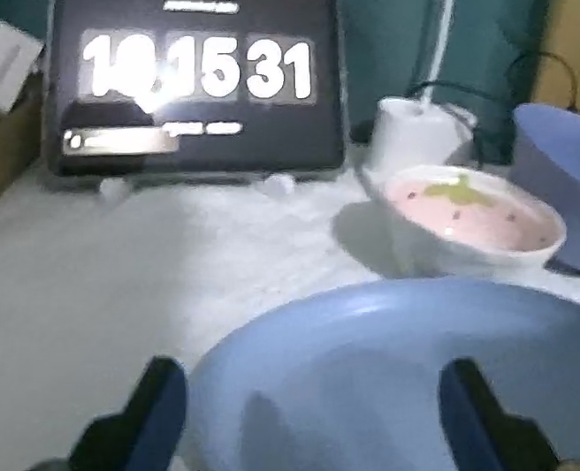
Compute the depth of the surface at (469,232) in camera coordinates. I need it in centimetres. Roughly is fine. 38 cm
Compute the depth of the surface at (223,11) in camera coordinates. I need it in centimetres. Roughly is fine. 42 cm
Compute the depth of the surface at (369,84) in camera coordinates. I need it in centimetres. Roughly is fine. 49 cm
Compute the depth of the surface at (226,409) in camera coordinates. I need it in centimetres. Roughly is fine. 21 cm
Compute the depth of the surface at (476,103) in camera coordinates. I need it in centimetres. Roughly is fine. 52 cm
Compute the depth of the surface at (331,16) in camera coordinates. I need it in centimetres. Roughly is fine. 45 cm
